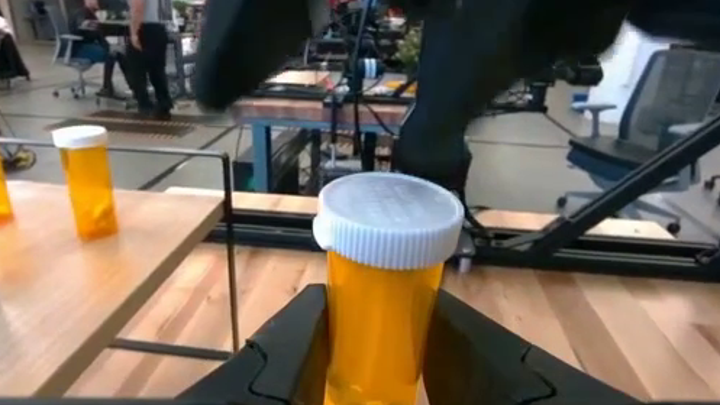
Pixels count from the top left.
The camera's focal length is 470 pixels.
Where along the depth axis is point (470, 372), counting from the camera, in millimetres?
73
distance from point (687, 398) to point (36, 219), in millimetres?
491
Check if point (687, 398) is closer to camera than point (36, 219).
no
